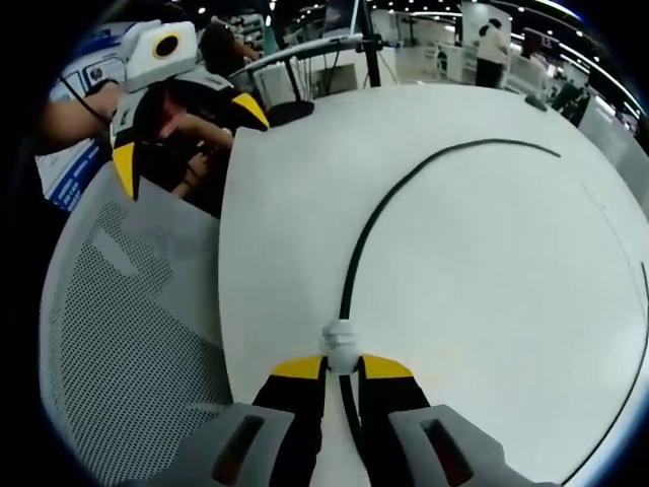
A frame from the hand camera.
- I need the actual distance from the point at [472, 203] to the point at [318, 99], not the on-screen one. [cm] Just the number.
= 40.4
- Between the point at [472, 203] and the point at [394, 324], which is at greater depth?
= point at [472, 203]
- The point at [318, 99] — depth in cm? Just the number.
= 39.7
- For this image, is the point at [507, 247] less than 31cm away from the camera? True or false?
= True
